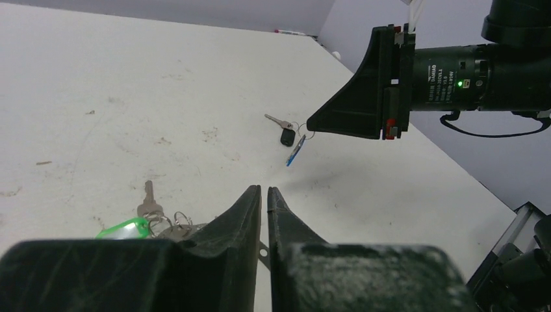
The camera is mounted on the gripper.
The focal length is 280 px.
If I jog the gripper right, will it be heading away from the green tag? yep
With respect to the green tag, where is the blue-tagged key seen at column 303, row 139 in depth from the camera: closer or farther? farther
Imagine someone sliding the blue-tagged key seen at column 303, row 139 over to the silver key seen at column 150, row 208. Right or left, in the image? left
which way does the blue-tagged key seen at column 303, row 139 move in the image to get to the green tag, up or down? down
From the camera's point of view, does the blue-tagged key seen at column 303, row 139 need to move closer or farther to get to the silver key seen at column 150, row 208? closer
